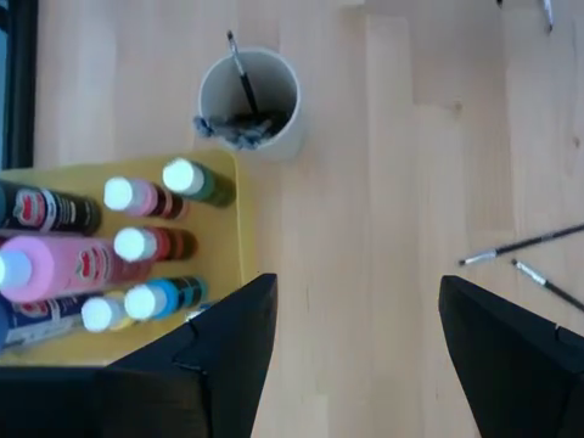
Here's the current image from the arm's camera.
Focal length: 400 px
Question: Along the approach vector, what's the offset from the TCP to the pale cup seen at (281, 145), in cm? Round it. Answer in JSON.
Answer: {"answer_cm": 24}

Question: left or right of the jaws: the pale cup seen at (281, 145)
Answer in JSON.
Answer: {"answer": "left"}

